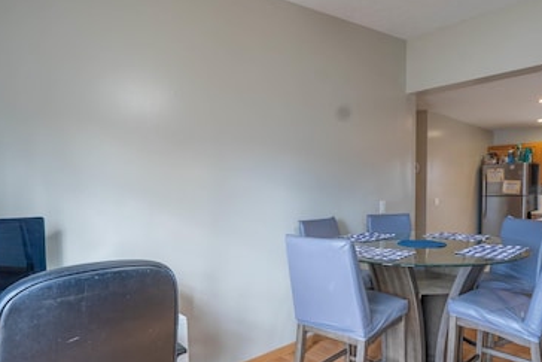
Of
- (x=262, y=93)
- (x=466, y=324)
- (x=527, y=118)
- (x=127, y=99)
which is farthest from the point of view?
(x=527, y=118)

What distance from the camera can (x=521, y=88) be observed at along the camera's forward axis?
3.60 metres

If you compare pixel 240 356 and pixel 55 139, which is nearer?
pixel 55 139

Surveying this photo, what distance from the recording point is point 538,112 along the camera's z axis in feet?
15.4

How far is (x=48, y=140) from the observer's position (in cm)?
209

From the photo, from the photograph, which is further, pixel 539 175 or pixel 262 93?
pixel 539 175

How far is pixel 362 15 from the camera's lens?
289cm

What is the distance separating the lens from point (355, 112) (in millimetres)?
3137

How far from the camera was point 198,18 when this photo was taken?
243 centimetres

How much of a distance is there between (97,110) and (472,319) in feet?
7.53

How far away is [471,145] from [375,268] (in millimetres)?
4958

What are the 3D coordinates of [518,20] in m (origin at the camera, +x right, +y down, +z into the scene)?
(1.92, -1.25, 2.45)

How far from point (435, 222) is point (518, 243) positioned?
318cm

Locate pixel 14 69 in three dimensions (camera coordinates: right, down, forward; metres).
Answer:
(-1.21, -0.56, 2.01)

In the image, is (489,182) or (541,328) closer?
(541,328)

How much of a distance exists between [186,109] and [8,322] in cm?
162

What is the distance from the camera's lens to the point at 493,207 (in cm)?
571

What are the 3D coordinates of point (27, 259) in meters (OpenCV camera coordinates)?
(-1.01, 0.33, 1.82)

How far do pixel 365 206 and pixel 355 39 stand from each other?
1507 mm

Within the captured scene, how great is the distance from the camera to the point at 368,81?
3.19m

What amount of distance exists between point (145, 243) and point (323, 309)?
3.70 feet

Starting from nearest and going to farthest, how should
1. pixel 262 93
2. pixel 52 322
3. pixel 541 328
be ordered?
1. pixel 52 322
2. pixel 541 328
3. pixel 262 93

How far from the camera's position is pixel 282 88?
2.76m
